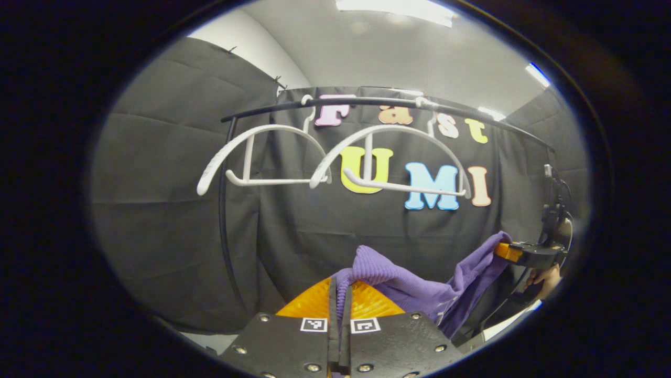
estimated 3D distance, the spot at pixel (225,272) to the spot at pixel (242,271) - 12.4 cm
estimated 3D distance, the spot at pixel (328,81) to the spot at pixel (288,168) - 242.0 cm
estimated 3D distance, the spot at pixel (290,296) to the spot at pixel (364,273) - 114.4 cm
